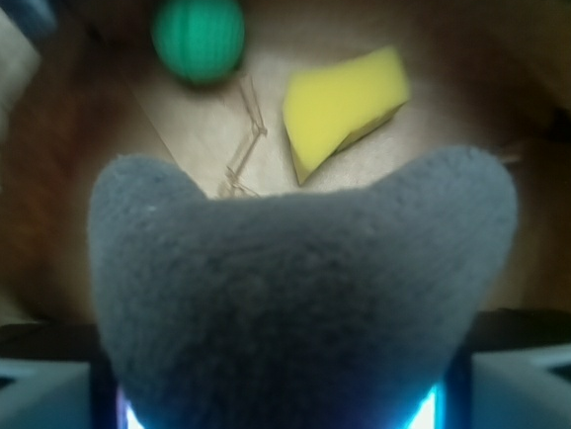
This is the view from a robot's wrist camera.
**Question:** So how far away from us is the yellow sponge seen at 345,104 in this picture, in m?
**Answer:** about 0.162 m

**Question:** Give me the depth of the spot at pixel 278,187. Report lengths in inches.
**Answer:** about 6.8 in

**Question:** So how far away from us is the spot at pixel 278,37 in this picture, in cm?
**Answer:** about 17.3 cm

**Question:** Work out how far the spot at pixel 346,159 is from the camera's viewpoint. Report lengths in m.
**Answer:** about 0.175 m

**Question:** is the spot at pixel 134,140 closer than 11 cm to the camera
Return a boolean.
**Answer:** false

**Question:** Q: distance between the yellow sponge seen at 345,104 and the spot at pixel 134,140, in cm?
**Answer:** about 11.2 cm

